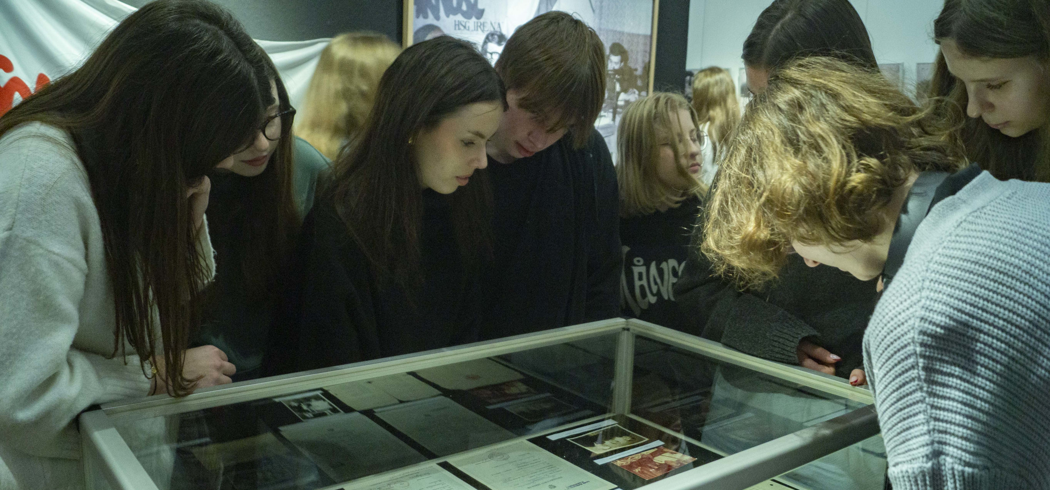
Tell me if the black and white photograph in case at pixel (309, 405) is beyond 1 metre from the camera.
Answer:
yes
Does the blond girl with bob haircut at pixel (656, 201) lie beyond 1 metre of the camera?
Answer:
yes
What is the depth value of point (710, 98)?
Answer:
4.06 metres
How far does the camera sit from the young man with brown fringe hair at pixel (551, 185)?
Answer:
2.58 metres
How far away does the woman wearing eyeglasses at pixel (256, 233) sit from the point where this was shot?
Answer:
2.16 metres
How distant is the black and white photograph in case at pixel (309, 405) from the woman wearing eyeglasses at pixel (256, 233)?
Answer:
0.53 metres
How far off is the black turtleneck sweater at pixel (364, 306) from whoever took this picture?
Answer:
2.20 metres
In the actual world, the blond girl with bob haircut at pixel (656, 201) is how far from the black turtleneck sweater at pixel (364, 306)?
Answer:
1.18 metres
